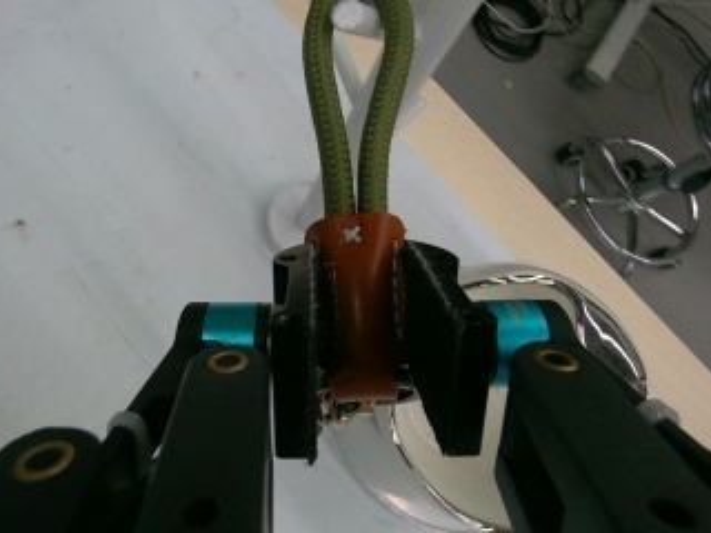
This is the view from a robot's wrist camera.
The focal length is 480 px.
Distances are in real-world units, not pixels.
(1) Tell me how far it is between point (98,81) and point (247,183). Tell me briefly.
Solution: roughly 12.3 cm
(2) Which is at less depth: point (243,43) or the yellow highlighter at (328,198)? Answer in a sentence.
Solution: I can't spot any yellow highlighter.
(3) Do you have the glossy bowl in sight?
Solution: Yep.
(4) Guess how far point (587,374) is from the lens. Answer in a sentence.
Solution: I'd say 6.8 cm.
